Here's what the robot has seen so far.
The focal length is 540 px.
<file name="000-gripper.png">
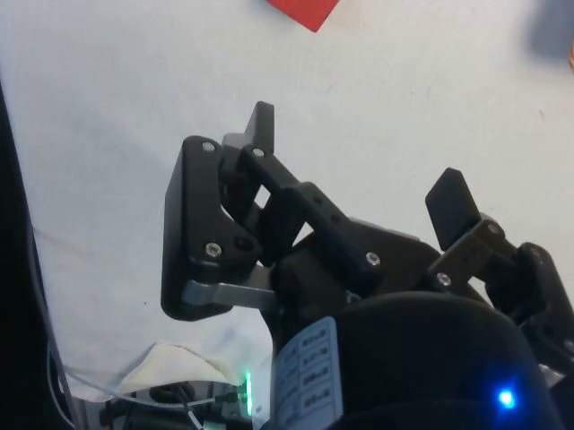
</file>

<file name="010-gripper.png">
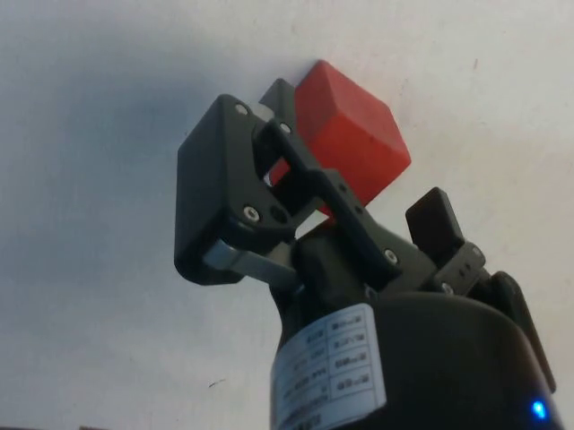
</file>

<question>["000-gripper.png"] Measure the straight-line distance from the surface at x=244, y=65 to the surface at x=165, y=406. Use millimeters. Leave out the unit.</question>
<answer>571</answer>
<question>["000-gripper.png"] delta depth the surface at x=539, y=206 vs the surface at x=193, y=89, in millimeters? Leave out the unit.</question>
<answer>138</answer>
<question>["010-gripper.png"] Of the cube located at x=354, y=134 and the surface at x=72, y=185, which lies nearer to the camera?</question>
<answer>cube located at x=354, y=134</answer>
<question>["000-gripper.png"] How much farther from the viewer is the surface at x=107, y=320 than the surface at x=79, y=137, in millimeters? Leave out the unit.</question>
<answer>191</answer>
